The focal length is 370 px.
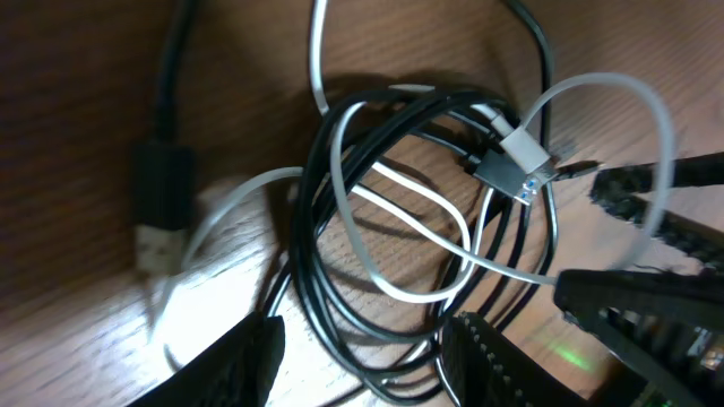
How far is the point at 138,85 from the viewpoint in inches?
3.53

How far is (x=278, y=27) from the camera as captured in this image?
105mm

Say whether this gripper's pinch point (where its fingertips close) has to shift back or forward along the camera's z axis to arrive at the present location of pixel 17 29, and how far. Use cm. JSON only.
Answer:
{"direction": "back", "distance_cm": 1.9}

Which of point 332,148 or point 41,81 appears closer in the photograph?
point 41,81

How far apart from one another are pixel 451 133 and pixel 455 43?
0.03m

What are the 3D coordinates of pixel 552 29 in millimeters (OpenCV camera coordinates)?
(87, -81, 170)

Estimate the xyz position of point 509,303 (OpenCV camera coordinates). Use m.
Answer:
(0.082, 0.056, 0.207)

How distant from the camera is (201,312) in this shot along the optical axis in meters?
0.11

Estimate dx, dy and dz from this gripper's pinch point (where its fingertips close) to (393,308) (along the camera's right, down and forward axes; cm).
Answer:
(1.3, 1.1, 6.2)

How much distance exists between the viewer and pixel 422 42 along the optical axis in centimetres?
13.3

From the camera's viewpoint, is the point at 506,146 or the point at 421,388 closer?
the point at 506,146

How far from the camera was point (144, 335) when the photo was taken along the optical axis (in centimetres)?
10.5

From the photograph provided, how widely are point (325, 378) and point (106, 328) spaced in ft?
0.26

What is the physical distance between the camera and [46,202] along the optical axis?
8.6 cm

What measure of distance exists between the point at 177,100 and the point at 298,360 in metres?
0.10

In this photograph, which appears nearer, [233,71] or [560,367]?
[233,71]

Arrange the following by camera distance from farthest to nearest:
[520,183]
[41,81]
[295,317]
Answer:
1. [520,183]
2. [295,317]
3. [41,81]

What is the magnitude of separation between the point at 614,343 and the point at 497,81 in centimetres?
10.8

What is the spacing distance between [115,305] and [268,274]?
43 mm

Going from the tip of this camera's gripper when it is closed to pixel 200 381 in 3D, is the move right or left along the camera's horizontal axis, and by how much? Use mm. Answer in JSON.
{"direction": "left", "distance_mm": 26}

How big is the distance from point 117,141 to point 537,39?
16.5 cm

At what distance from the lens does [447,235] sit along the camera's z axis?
0.17 m

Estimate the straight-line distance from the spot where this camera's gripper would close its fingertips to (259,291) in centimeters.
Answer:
4.3

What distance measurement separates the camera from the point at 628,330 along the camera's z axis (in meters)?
0.11

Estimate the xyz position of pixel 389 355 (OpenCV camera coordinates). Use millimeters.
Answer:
(11, 68, 164)

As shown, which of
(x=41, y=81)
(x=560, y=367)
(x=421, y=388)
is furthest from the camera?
(x=560, y=367)

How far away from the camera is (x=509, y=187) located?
156 millimetres
